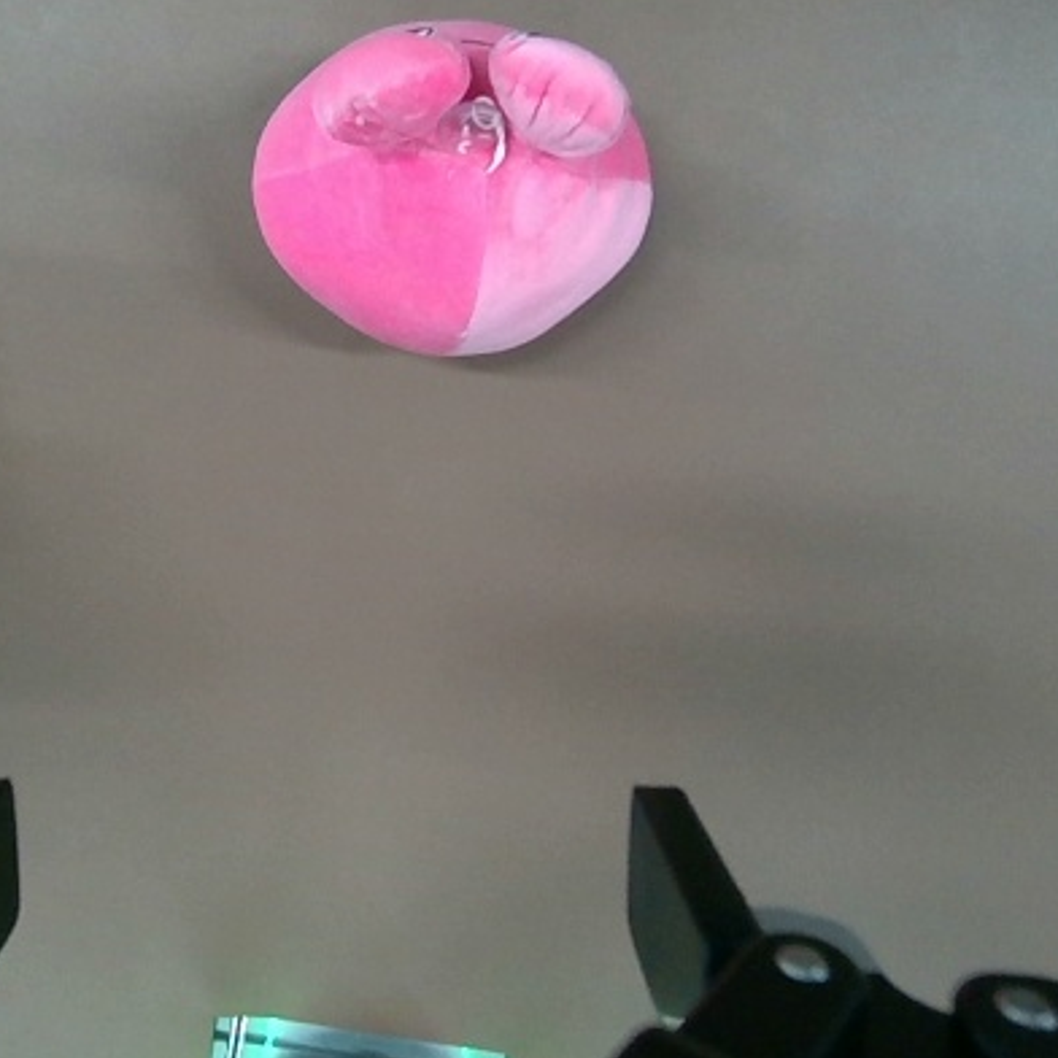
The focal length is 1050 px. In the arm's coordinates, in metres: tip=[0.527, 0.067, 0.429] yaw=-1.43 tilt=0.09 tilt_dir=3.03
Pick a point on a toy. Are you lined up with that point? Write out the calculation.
Toy: pixel (454, 190)
Going straight down, the gripper lands at: (392, 387)
Error right in the image: about 0.030 m
Error up in the image: about 0.104 m
Image right, in the arm's axes = (cos(yaw), sin(yaw)) = (cos(-1.43), sin(-1.43)) = (0.140, -0.990)
Image up, in the arm's axes = (-sin(yaw), cos(yaw)) = (0.990, 0.140)
Move = error right * image right + error up * image up = 0.030 * (0.140, -0.990) + 0.104 * (0.990, 0.140) = (0.107, -0.015) m
Goal = tip + move = (0.527, 0.067) + (0.107, -0.015) = (0.634, 0.052) m
Distance to move = sqrt(0.107^2 + (-0.015)^2) = 0.108 m
Lined up (within 0.02 m)? 0.108 >= 0.02, so no
